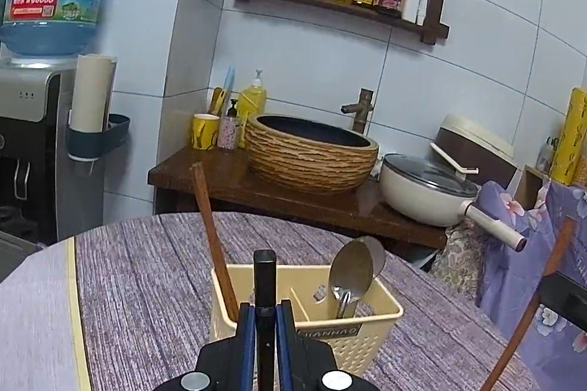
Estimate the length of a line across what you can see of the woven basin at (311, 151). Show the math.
True span ≈ 35.5 cm
Edge pixels: (241, 139), (369, 172)
Span in pixels = √((369 - 241)² + (172 - 139)²) = 132 px
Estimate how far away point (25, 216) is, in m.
0.76
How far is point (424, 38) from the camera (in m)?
1.03
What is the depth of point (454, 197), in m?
0.80
